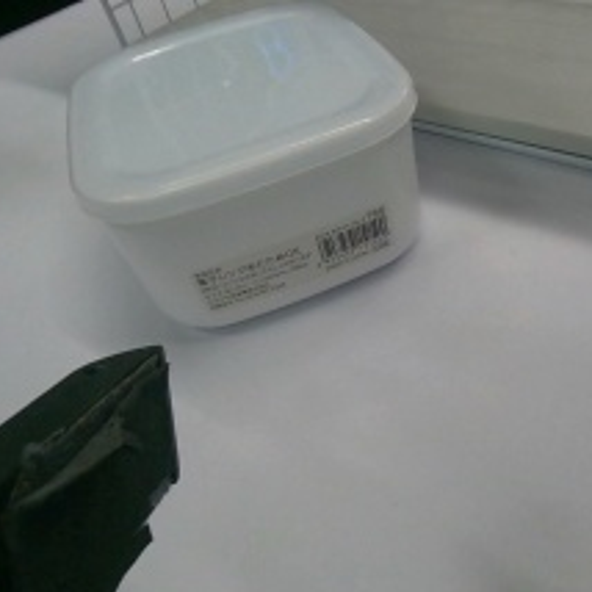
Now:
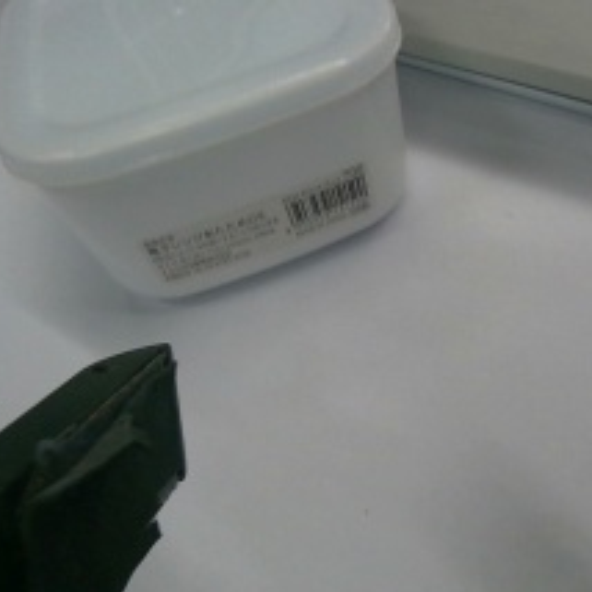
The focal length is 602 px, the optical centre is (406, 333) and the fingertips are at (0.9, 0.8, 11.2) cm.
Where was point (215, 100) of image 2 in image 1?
[262, 151]
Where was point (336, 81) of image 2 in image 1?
[362, 136]
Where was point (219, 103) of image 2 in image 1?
[266, 154]
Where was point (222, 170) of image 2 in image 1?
[266, 210]
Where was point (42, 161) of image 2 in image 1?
[115, 203]
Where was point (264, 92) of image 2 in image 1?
[303, 145]
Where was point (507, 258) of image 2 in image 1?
[513, 288]
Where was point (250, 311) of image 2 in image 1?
[283, 337]
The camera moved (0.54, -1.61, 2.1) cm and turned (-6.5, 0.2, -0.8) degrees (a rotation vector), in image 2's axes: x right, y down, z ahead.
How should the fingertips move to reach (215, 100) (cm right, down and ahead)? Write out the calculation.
Same point in image 1: (262, 151)
Lens distortion: small
Corrected for the turn = (262, 151) rotated by (6.5, -0.2, 0.8) degrees = (257, 71)
Parallax in x = 257 - 215 = 42 px
Pixels from centre = 257 - 406 = -149 px
Depth = (focal length × move right - pixels from centre × move ahead) / parallax = (602 × 0.54 - (-149) × 2.1) / 42 = (325.08 - (-312.9)) / 42 = 637.98 / 42 = 15.2 cm
Right of the camera = (x - centre x) × depth / focal length = (215 - 406) × 15.2 / 602 = -4.8 cm
Down from the camera = (y - centre y) × depth / focal length = (100 - 333) × 15.2 / 602 = -5.9 cm
From the fingertips = (right, down, depth) - fingertips = (-4.8, -5.9, 15.2) - (0.9, 0.8, 11.2) = (-5.7, -6.7, 4.0) cm
Would closing now pinch that exact spot? no
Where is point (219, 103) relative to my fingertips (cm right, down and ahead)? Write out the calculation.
Same point in image 1: (266, 154)
Lens distortion: small
Corrected for the turn = (266, 154) rotated by (6.5, -0.2, 0.8) degrees = (261, 74)
Parallax in x = 261 - 219 = 42 px
Pixels from centre = 261 - 406 = -145 px
Depth = (focal length × move right - pixels from centre × move ahead) / parallax = (602 × 0.54 - (-145) × 2.1) / 42 = (325.08 - (-304.5)) / 42 = 629.58 / 42 = 15.0 cm
Right of the camera = (x - centre x) × depth / focal length = (219 - 406) × 15.0 / 602 = -4.7 cm
Down from the camera = (y - centre y) × depth / focal length = (103 - 333) × 15.0 / 602 = -5.7 cm
From the fingertips = (right, down, depth) - fingertips = (-4.7, -5.7, 15.0) - (0.9, 0.8, 11.2) = (-5.6, -6.5, 3.8) cm
Would closing now pinch that exact spot? no
